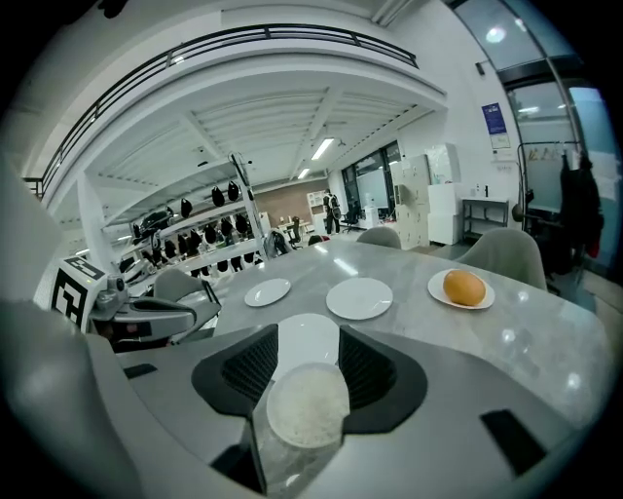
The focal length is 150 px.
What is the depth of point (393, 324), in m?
0.236
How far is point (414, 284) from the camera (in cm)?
32.0
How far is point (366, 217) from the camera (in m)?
4.391
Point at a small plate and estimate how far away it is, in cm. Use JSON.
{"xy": [274, 289], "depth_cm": 47.3}
